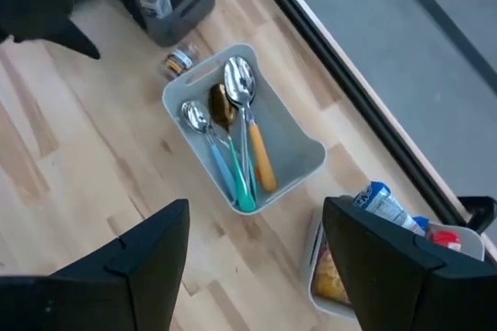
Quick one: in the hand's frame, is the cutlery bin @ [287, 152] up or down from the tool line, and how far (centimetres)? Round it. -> 8 down
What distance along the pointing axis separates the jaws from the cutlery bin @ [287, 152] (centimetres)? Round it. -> 33
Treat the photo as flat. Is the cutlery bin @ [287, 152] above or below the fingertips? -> above
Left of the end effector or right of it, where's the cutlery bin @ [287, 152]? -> right
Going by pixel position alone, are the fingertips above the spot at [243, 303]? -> yes
